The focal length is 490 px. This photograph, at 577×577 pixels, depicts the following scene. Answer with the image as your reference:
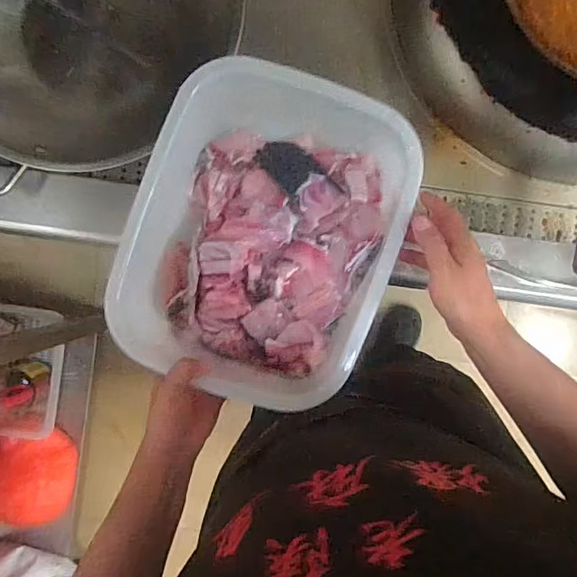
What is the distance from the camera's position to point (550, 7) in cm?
58.7

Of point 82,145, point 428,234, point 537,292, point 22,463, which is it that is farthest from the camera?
point 22,463

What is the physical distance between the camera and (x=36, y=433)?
46.90 inches

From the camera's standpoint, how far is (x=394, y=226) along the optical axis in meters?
0.51

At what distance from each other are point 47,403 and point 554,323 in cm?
145.9

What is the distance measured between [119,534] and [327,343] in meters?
0.28

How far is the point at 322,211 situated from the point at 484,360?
24.0 cm

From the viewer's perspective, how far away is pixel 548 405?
0.39 metres

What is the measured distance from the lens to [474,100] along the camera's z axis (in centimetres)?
62.8

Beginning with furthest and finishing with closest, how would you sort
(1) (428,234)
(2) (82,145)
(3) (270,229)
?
1. (2) (82,145)
2. (3) (270,229)
3. (1) (428,234)

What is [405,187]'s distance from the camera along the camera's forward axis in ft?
1.66

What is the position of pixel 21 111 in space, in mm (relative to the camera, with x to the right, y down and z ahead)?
(-364, -241, 664)

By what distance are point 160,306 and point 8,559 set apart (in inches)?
44.82

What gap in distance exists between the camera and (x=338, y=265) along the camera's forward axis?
0.56 m

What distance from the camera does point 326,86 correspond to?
512 millimetres

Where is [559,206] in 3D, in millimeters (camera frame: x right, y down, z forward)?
(362, -110, 650)

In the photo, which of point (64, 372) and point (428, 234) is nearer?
point (428, 234)

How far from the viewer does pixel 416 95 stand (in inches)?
26.60

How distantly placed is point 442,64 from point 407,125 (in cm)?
19.2

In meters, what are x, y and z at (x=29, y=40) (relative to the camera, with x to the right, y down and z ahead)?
(-0.344, -0.330, 0.648)

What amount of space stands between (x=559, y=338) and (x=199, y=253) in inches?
53.42

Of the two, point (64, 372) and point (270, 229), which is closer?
point (270, 229)
